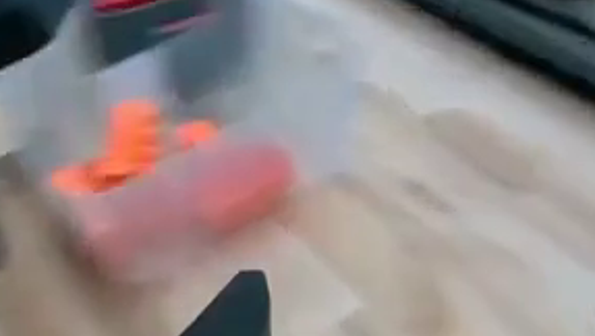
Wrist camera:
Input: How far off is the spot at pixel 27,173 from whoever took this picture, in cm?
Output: I'd estimate 46.0 cm.
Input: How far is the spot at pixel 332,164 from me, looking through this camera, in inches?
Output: About 17.5 in from the camera.
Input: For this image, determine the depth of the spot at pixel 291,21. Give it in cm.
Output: Close to 45.5 cm.
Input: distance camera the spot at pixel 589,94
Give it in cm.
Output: About 48.1 cm.
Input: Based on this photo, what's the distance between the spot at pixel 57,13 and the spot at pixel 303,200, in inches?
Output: About 10.0 in.
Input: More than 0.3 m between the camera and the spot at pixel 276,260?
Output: yes
